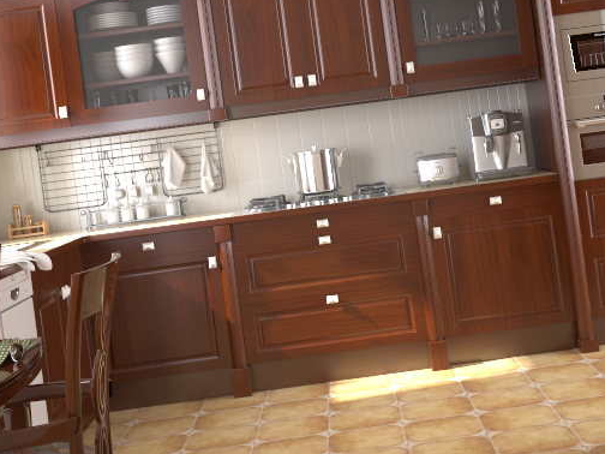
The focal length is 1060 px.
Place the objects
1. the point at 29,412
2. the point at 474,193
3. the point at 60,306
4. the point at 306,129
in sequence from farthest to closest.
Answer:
the point at 306,129 → the point at 474,193 → the point at 60,306 → the point at 29,412

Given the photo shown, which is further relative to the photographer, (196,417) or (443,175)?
(443,175)

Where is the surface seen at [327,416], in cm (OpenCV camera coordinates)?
(10, 75, 436)

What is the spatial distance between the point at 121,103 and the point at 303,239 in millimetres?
1055

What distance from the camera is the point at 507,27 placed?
16.0ft

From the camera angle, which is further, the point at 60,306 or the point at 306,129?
the point at 306,129

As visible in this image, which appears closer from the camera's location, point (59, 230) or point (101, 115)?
point (101, 115)

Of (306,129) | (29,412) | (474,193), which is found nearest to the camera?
(29,412)

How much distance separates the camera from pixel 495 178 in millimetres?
4933

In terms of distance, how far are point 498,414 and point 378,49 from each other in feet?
5.89

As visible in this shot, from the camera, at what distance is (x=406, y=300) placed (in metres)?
4.87

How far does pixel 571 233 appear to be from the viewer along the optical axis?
15.6ft

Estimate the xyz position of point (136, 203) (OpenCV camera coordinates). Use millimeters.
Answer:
(-840, -124, 5446)

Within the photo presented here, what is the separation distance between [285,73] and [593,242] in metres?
1.62

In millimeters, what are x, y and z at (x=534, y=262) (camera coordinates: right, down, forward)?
(1062, 161, 4831)

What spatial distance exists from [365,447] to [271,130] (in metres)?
2.03

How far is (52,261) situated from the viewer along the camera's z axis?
14.5 ft

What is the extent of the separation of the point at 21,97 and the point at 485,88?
2.27 metres

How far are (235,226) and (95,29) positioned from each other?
1128mm

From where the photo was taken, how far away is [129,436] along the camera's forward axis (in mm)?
4491

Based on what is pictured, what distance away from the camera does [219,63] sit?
4.93 meters

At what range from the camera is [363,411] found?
14.3ft

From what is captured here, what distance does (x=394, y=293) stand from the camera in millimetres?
4864
